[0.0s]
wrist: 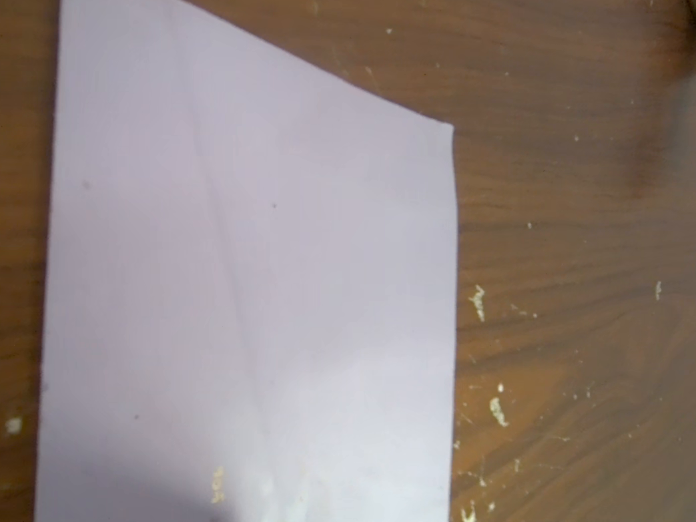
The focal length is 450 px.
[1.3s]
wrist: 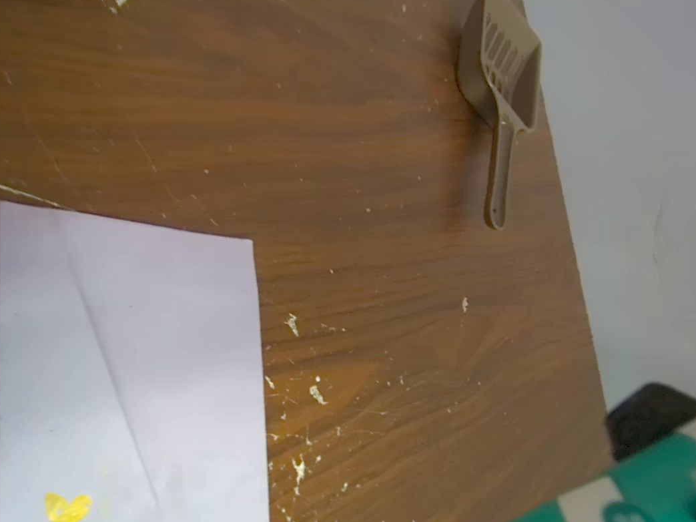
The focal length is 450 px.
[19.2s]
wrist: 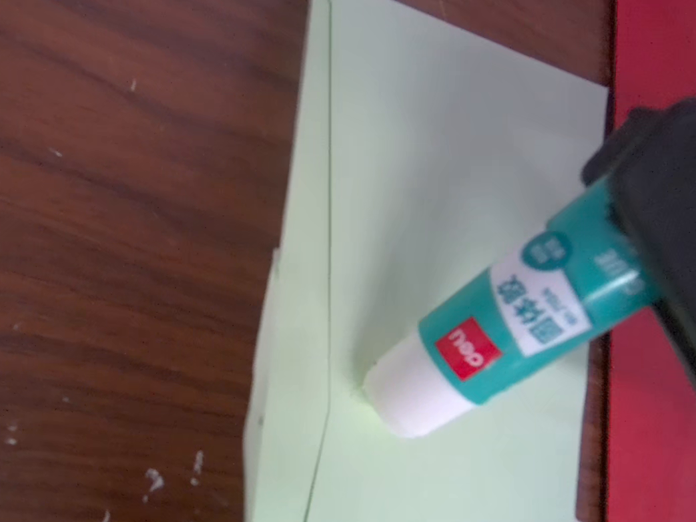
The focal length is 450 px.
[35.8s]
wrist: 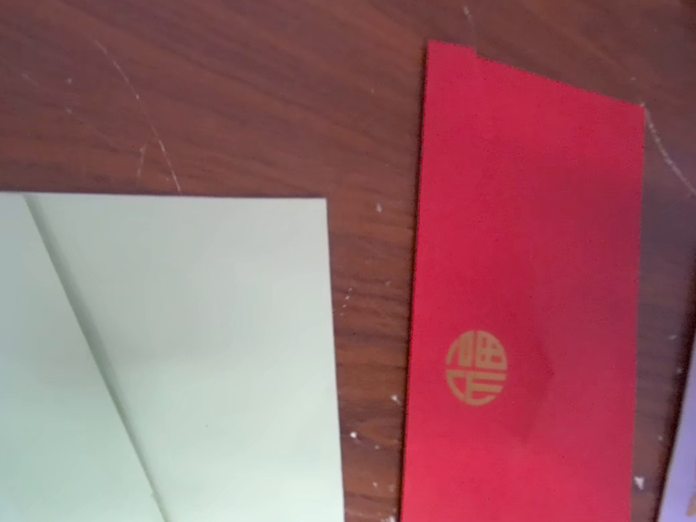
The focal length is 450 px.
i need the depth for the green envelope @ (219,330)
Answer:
around 5.3 inches
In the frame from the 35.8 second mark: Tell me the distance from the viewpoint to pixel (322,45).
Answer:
around 6.5 inches
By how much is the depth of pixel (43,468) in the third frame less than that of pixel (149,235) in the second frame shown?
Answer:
3.7 inches
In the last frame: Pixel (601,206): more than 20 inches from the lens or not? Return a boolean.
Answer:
false
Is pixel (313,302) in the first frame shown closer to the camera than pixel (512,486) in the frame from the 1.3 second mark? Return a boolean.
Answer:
true
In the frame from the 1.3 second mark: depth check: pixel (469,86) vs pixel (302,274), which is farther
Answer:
pixel (469,86)
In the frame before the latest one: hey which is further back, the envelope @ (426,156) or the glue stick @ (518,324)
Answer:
the envelope
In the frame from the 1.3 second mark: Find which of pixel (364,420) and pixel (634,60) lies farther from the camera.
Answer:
pixel (634,60)
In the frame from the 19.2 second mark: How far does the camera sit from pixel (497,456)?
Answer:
around 5.8 inches
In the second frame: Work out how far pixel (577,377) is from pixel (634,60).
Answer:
around 11.2 inches
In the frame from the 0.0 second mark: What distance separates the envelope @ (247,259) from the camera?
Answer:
around 3.8 inches
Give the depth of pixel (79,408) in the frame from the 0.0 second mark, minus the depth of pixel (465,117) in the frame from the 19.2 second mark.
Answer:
-3.3 inches
